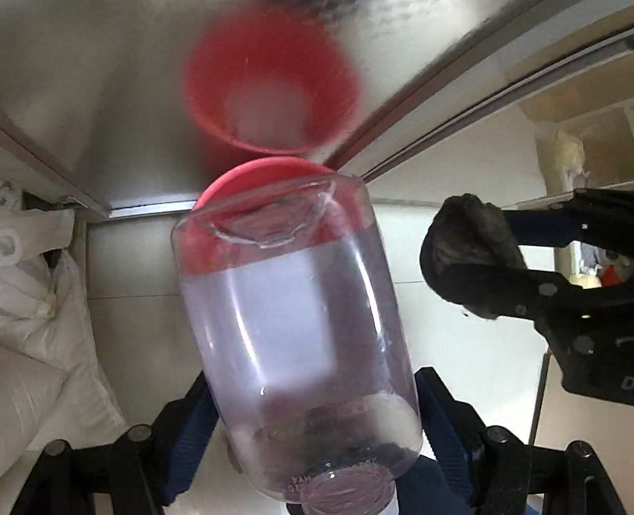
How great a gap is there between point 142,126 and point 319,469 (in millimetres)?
245

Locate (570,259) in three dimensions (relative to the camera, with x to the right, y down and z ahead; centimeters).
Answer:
(89.4, -1.6, 85.4)

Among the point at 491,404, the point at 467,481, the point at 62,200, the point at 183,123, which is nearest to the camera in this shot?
the point at 467,481

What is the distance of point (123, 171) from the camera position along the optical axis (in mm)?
272

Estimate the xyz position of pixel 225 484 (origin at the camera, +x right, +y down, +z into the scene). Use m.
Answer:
(-0.154, 0.374, 0.409)

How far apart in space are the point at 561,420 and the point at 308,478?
1.13 meters

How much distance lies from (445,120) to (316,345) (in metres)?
0.24

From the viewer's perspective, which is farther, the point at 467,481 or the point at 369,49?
the point at 369,49

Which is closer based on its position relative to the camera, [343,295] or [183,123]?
[343,295]

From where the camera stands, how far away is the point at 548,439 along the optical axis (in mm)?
730

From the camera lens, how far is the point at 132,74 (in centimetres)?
13.8

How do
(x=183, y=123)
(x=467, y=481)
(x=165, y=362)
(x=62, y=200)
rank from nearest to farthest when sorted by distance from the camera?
(x=467, y=481)
(x=183, y=123)
(x=62, y=200)
(x=165, y=362)

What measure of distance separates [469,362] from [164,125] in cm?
70.6

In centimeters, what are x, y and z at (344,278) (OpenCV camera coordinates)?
(0.7, 0.6, 8.1)

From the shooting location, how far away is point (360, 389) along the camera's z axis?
80 mm

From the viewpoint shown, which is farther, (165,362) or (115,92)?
(165,362)

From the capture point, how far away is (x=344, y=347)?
0.260 ft

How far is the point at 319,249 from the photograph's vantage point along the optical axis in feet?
0.27

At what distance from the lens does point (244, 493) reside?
0.42 m

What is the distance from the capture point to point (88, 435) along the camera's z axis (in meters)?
0.26

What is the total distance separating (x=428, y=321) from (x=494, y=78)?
1.641 feet

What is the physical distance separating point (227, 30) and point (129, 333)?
0.42 meters

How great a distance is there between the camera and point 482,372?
638 millimetres
